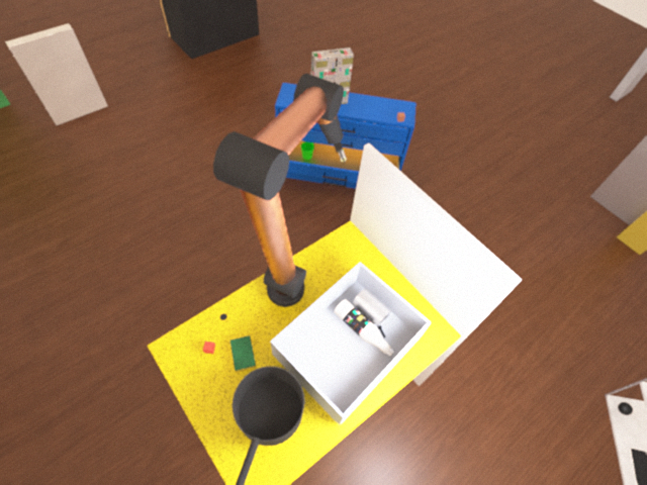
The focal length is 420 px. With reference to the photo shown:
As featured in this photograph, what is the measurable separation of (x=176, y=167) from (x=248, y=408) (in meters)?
1.810

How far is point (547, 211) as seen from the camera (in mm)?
2597

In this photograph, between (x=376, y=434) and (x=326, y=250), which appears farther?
(x=376, y=434)

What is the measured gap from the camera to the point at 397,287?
4.971ft

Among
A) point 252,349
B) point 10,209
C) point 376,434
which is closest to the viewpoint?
point 252,349

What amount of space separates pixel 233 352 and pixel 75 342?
3.669ft

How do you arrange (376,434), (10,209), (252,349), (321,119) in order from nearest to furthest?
1. (321,119)
2. (252,349)
3. (376,434)
4. (10,209)

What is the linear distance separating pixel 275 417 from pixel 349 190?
1621 mm

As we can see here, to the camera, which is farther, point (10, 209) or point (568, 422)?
point (10, 209)

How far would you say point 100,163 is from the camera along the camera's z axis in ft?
8.548

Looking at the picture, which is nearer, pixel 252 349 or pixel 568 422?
pixel 252 349

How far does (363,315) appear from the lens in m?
1.391

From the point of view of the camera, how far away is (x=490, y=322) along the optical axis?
2168 mm

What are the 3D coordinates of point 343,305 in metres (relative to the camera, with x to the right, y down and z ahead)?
(0.065, 0.209, 1.393)

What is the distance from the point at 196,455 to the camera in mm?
1762

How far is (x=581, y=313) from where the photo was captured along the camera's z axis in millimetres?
2227

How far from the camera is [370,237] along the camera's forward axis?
5.331 feet

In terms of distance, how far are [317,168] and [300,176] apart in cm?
17.8

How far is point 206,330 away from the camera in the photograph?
1.387 meters

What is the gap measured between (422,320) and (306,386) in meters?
0.415

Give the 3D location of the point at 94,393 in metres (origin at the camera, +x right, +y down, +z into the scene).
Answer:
(-1.019, 0.673, 1.872)

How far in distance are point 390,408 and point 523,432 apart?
0.598 m

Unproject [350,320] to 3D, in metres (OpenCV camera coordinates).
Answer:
(0.088, 0.256, 1.375)
